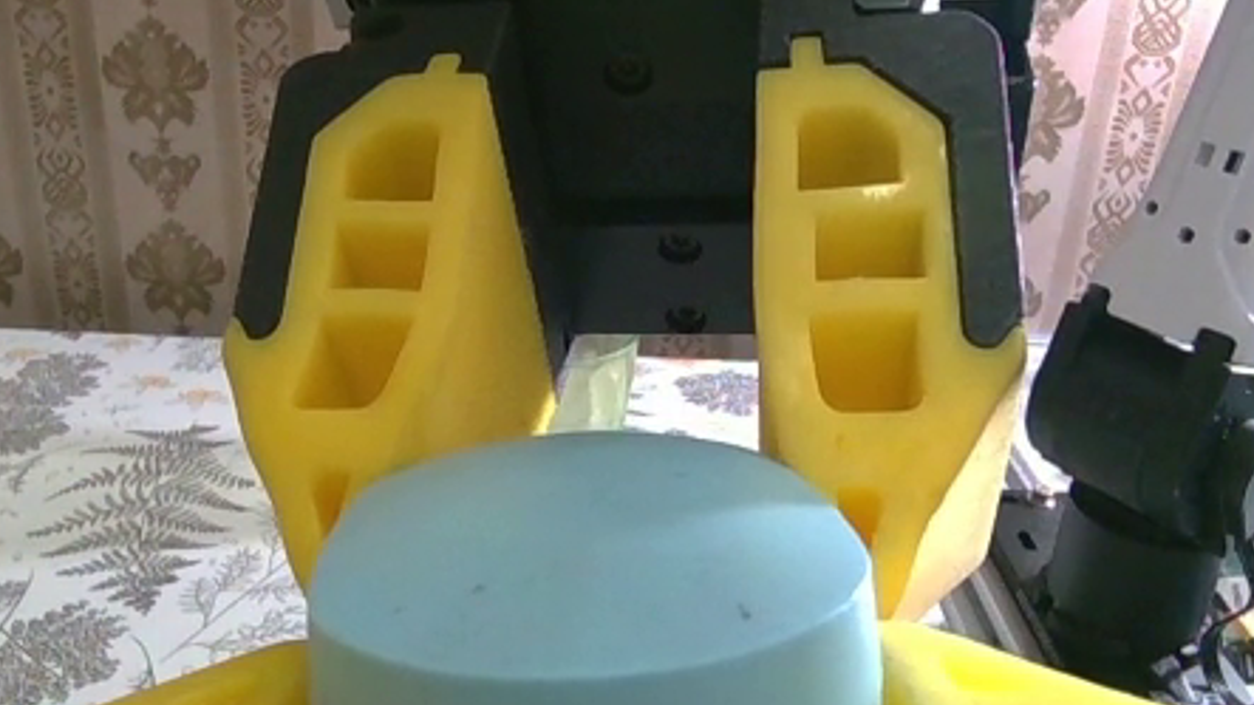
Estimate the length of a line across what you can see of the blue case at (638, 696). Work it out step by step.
Actual size ~ 3.7 cm
Opposite edges: (312, 696), (881, 696)
Apparent size = 881 - 312 = 569 px
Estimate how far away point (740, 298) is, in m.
0.164
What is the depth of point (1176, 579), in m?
0.432
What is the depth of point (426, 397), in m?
0.109
